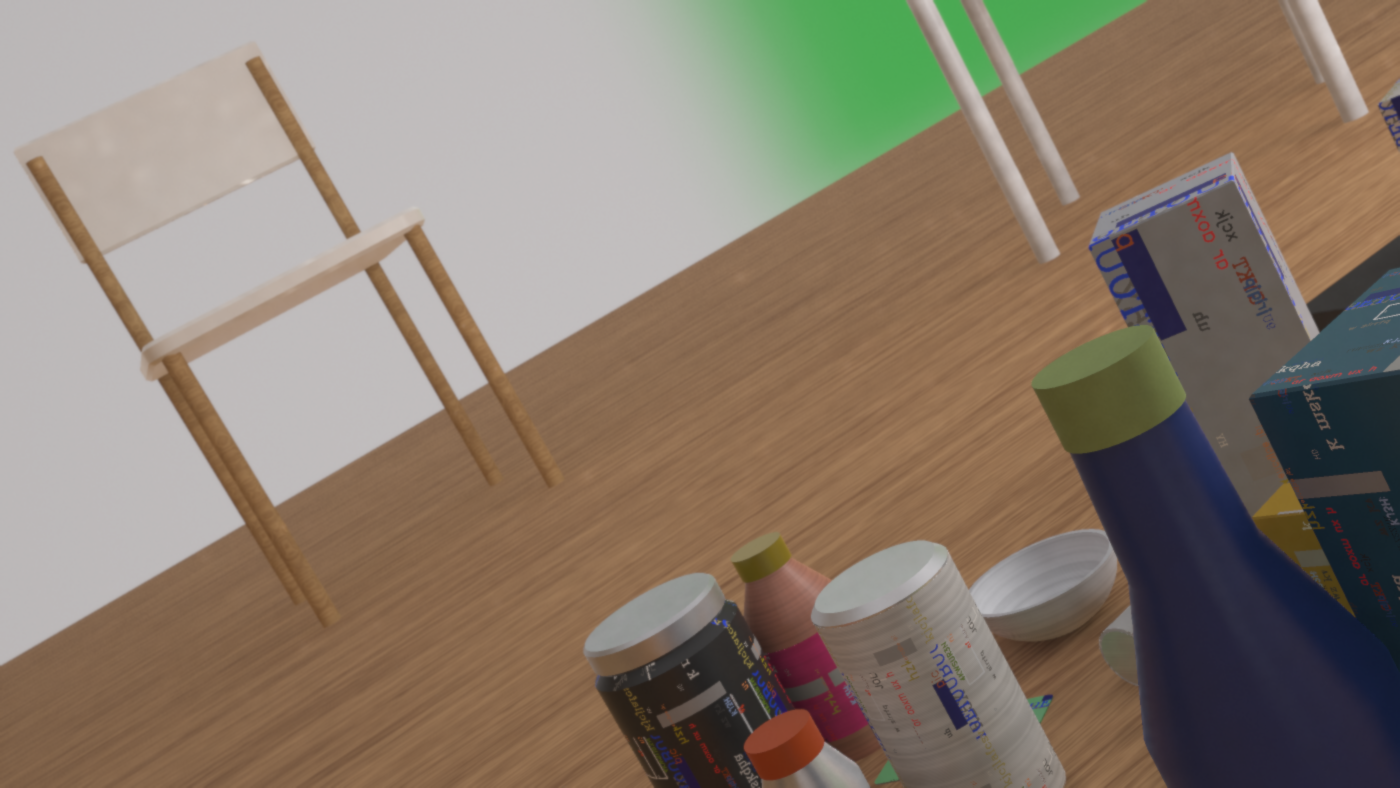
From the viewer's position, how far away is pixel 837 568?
1078 mm

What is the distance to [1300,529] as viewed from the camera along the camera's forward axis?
1.829 feet

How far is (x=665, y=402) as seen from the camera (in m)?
2.360

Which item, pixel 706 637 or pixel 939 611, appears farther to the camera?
pixel 706 637

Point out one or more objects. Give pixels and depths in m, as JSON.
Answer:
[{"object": "jar", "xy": [686, 683], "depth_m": 0.694}]

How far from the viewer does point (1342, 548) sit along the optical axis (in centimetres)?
34.4

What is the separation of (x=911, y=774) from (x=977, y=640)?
0.065 m

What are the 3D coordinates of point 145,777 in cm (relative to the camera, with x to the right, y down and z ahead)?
(-64.9, 44.9, 168.1)

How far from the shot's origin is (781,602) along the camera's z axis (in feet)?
2.455

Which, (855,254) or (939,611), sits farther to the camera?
(855,254)

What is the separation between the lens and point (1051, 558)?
82.0 cm

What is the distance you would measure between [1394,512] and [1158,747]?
7.6cm

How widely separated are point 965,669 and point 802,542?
59.3 cm

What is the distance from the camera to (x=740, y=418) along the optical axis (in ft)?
6.137

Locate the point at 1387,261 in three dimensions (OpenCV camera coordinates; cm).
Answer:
(46.8, -9.0, 97.8)

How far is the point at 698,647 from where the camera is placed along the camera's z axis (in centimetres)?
69.7

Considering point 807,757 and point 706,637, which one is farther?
point 706,637

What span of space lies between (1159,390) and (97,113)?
2295 millimetres
